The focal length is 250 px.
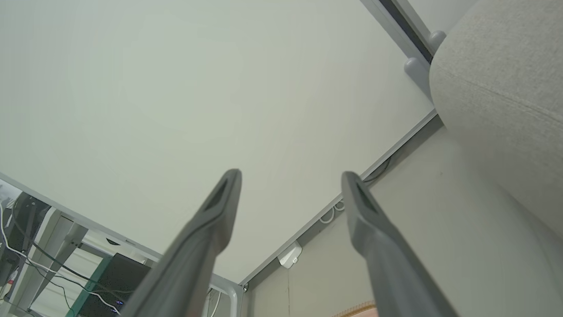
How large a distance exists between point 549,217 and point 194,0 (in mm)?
684

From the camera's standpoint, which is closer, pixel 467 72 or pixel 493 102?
pixel 493 102

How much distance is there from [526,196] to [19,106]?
1008 mm

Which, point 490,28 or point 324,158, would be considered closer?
point 490,28

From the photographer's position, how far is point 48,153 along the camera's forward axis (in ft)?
2.234

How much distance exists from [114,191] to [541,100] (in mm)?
905

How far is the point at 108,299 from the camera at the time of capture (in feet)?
4.039

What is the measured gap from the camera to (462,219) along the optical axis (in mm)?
513

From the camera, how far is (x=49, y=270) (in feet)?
3.098

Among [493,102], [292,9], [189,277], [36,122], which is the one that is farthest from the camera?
[36,122]

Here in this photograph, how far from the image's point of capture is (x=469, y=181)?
55.0cm

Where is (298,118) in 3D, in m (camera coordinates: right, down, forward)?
(0.045, -0.105, 0.664)

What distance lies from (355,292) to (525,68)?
0.593 meters

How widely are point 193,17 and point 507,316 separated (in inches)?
31.83

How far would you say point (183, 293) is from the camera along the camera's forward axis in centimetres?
6.2

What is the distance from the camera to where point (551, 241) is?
37.1 cm

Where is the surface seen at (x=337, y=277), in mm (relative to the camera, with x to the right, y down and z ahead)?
(159, 341, 701)

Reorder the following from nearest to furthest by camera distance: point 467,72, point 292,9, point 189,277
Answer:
point 189,277
point 467,72
point 292,9

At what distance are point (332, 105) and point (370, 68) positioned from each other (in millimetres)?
128

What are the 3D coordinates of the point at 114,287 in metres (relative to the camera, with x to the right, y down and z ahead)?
(-0.843, 0.655, 1.269)

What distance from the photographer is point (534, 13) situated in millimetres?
226

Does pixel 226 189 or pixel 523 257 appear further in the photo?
pixel 523 257

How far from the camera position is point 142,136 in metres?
0.671
